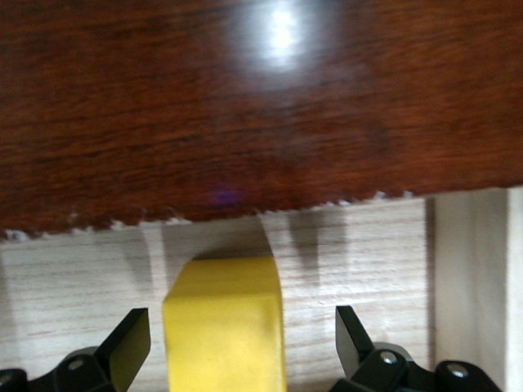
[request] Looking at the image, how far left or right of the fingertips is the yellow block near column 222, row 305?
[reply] Left: 0.6cm
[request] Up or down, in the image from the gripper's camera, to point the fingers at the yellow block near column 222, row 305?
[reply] Up
